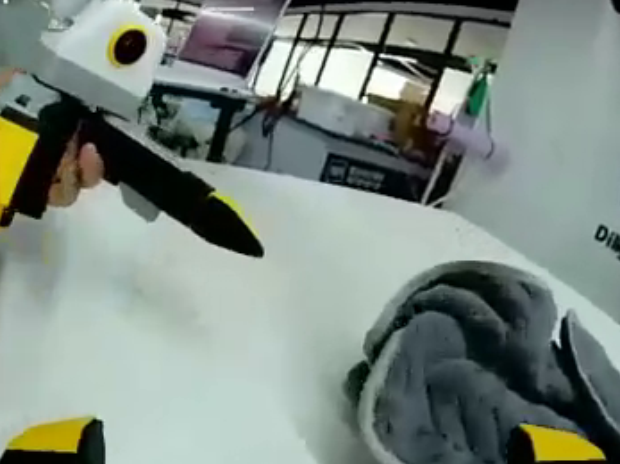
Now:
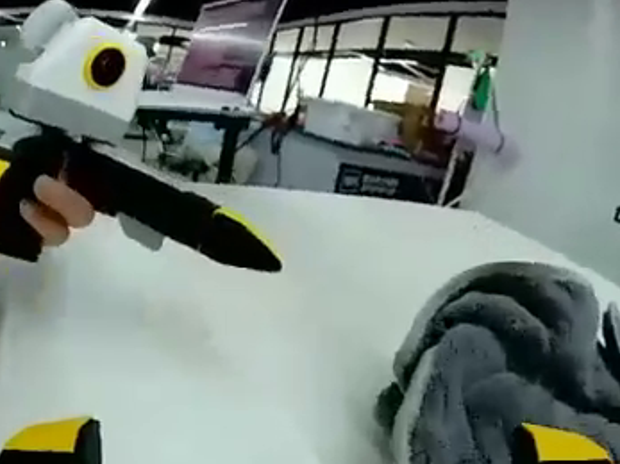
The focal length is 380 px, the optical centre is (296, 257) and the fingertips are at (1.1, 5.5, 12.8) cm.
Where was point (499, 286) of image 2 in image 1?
[466, 282]
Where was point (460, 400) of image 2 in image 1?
[422, 379]
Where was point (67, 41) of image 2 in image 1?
[96, 19]
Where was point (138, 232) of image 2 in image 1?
[136, 203]
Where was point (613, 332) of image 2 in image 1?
[569, 336]
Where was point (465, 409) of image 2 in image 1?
[426, 387]
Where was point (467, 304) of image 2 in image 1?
[435, 294]
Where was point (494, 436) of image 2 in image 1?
[449, 413]
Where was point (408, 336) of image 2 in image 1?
[379, 318]
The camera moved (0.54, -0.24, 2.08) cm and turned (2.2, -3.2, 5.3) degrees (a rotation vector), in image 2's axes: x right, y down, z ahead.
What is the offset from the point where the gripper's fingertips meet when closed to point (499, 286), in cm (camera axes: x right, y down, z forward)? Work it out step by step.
Match in image 1: (466, 282)
Lens distortion: too large to triangulate
Depth by eye: about 18.5 cm
Right of the camera: about 11.0 cm
Down from the camera: about 1.5 cm
From the fingertips = (right, down, depth) - fingertips = (11.0, 1.5, 18.5) - (1.1, 5.5, 12.8) = (9.9, -4.0, 5.7) cm
Between the fingers? no
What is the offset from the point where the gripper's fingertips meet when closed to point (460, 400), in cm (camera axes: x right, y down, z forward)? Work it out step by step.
Match in image 1: (422, 379)
Lens distortion: too large to triangulate
Depth by eye: about 14.5 cm
Right of the camera: about 7.0 cm
Down from the camera: about 6.2 cm
From the fingertips = (right, down, depth) - fingertips = (7.0, 6.2, 14.5) - (1.1, 5.5, 12.8) = (5.9, 0.7, 1.7) cm
Between the fingers? no
